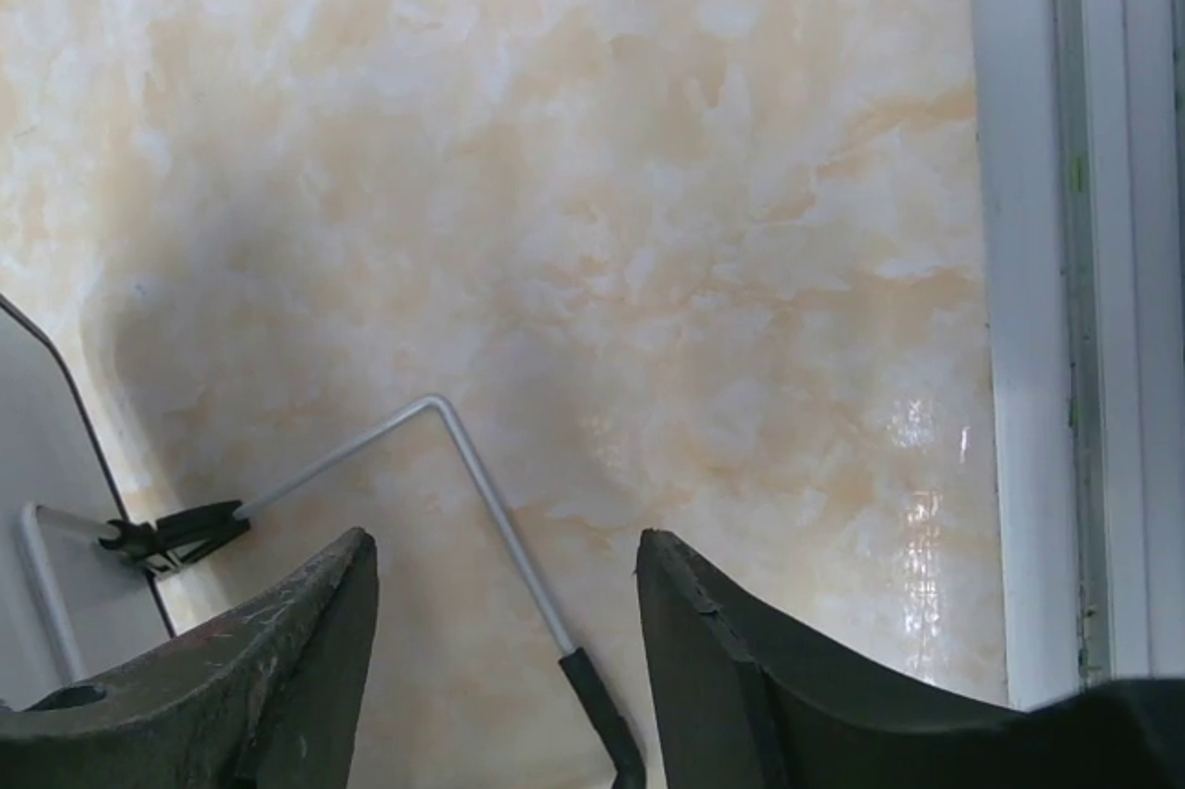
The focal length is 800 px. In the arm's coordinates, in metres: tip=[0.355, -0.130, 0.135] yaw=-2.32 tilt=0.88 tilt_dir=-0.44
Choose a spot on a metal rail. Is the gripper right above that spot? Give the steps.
Metal rail: pixel (1115, 320)
Where the gripper would land: (644, 483)
Gap right in the image ≈ 0.138 m
Gap up in the image ≈ 0.052 m
Image right, in the arm's axes = (cos(yaw), sin(yaw)) = (cos(-2.32), sin(-2.32)) = (-0.681, -0.732)
Image up, in the arm's axes = (-sin(yaw), cos(yaw)) = (0.732, -0.681)
Move = gap right × image right + gap up × image up = 0.138 × (-0.681, -0.732) + 0.052 × (0.732, -0.681) = (-0.056, -0.136) m
Target = tip + move = (0.355, -0.130) + (-0.056, -0.136) = (0.299, -0.266) m
Length of the move = √((-0.056)² + (-0.136)²) = 0.147 m
Lined up (within 0.02 m)? 0.147 ≥ 0.02, so no
